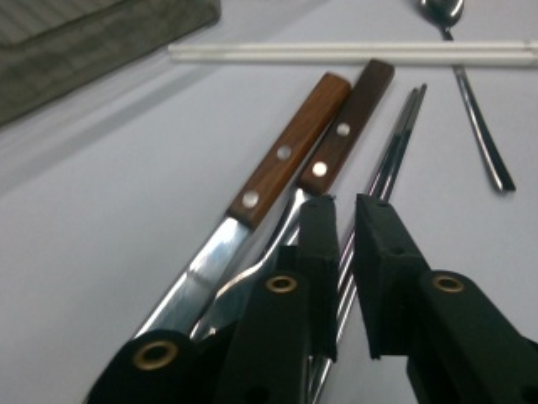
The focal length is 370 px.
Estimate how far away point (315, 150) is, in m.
0.17
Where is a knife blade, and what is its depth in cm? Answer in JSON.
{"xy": [175, 313], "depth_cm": 12.5}
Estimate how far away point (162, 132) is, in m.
0.17
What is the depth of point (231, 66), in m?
0.20
